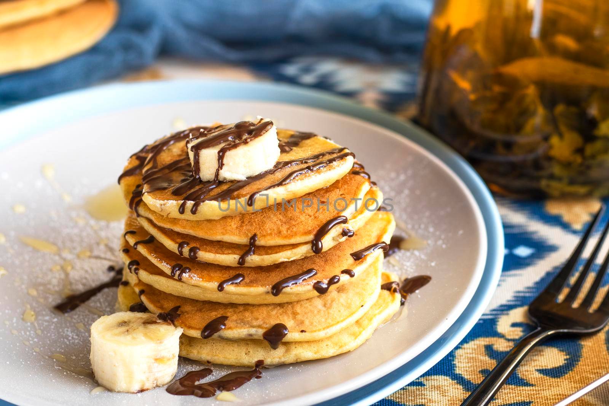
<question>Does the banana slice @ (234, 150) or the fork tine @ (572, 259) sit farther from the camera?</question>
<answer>the fork tine</answer>
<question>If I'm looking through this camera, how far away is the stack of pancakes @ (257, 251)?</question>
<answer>~30.3cm</answer>
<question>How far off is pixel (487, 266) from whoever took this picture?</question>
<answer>~33.6cm</answer>
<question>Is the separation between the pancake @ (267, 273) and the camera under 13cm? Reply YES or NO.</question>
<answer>NO</answer>
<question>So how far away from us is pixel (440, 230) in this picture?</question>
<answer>~36.6cm</answer>
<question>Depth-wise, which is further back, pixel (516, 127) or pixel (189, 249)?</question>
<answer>pixel (516, 127)</answer>
